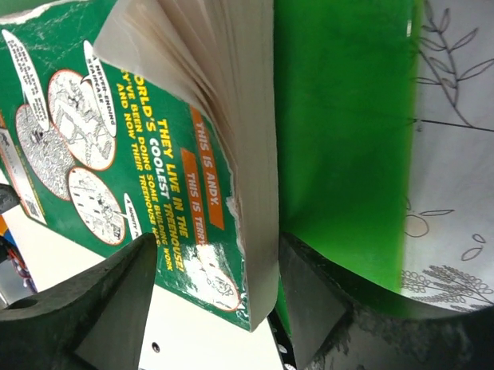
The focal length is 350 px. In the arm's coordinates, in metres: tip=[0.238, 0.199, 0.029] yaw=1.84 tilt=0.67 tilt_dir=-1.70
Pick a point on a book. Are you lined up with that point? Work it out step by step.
Book: at (120, 89)
Where the gripper would land if it went straight down: (216, 237)
Offset right in the image: about -0.033 m
Offset up in the image: about 0.062 m
Image right, in the arm's axes = (cos(yaw), sin(yaw)) = (cos(1.84), sin(1.84)) = (-0.266, 0.964)
Image up, in the arm's axes = (-sin(yaw), cos(yaw)) = (-0.964, -0.266)
Move = offset right * image right + offset up * image up = -0.033 * (-0.266, 0.964) + 0.062 * (-0.964, -0.266) = (-0.051, -0.048) m
Target = tip + move = (0.238, 0.199) + (-0.051, -0.048) = (0.187, 0.151) m
Length of the move = sqrt((-0.051)^2 + (-0.048)^2) = 0.070 m
Lined up (within 0.02 m)? 0.070 >= 0.02, so no
